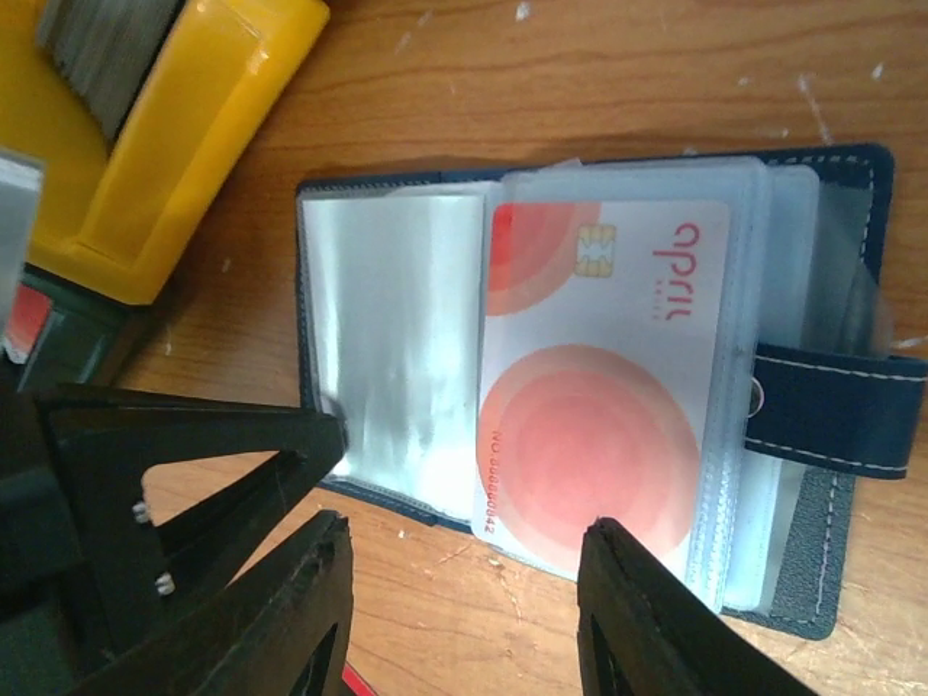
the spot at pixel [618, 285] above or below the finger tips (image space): above
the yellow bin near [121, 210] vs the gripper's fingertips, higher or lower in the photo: higher
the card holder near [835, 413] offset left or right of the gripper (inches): 3 right
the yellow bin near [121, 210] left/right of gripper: left
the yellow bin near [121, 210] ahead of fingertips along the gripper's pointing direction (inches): 4
